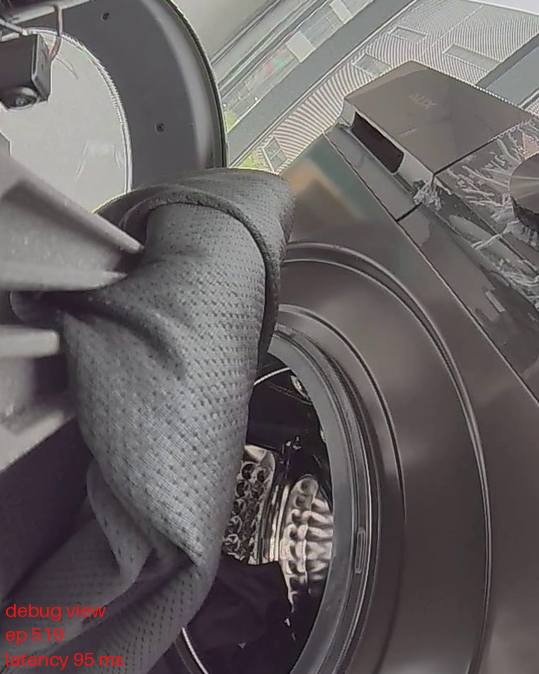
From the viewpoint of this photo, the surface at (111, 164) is 0.382 m away.
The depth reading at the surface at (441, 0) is 1.923 m.
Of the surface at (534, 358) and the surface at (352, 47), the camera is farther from the surface at (352, 47).
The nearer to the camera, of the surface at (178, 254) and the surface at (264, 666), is the surface at (178, 254).
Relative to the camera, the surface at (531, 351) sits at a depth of 0.167 m.
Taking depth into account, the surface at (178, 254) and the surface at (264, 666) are 0.447 m apart.
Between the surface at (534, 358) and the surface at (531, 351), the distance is 0.003 m.
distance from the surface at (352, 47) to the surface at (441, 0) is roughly 0.613 m
